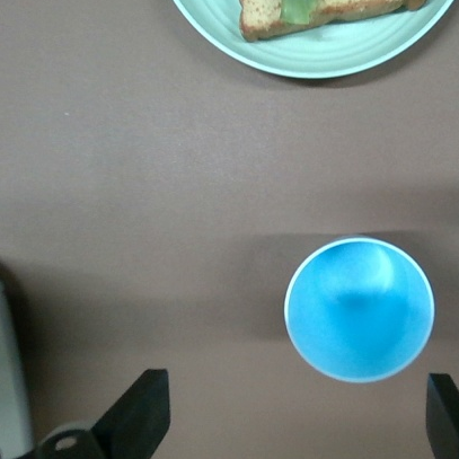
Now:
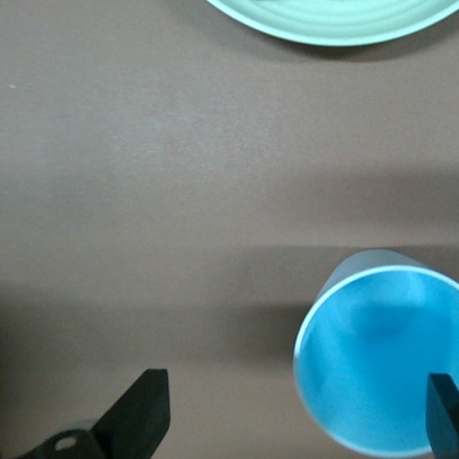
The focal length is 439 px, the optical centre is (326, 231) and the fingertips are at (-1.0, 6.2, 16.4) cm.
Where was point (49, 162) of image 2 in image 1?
[94, 172]
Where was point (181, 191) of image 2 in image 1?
[198, 192]
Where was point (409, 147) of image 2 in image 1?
[377, 153]
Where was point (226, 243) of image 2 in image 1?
[234, 232]
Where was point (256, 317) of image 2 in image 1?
[260, 294]
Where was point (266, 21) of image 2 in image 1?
[261, 60]
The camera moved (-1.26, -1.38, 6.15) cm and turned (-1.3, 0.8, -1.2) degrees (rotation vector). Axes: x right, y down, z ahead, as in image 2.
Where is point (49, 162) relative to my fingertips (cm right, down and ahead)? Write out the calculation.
Same point in image 1: (94, 172)
Lens distortion: small
Without the rotation = (94, 172) rotated by (1.3, -0.8, 1.2) degrees = (87, 156)
Disparity in x = 87 − 49 = 38 px
Pixels from centre = 87 − 326 = -239 px
Depth = (focal length × move right − pixels from centre × move ahead) / disparity = (439 × (-1.26) − (-239) × 6.15) / 38 = (-553.14 − (-1469.85)) / 38 = 916.71 / 38 = 24.1 cm
Right of the camera ≈ -15.4 cm
Down from the camera ≈ -3.8 cm
Offset = (right, down, depth) − fingertips = (-15.4, -3.8, 24.1) − (-1.0, 6.2, 16.4) = (-14.4, -10.0, 7.7) cm
Between the fingers? no
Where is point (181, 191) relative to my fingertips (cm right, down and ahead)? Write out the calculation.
Same point in image 1: (198, 192)
Lens distortion: small
Without the rotation = (198, 192) rotated by (1.3, -0.8, 1.2) degrees = (192, 179)
Disparity in y = 179 − 191 = -12 px
Pixels from centre = 179 − 231 = -52 px
Depth = (focal length × move down − pixels from centre × move ahead) / disparity = (439 × (-1.38) − (-52) × 6.15) / (-12) = (-605.82 − (-319.8)) / (-12) = -286.02 / (-12) = 23.8 cm
Right of the camera = (x − centre x) × depth / focal length = (181 − 326) × 23.8 / 439 = -7.9 cm
Down from the camera = (y − centre y) × depth / focal length = (191 − 231) × 23.8 / 439 = -2.2 cm
Offset = (right, down, depth) − fingertips = (-7.9, -2.2, 23.8) − (-1.0, 6.2, 16.4) = (-6.9, -8.4, 7.4) cm
Between the fingers? no
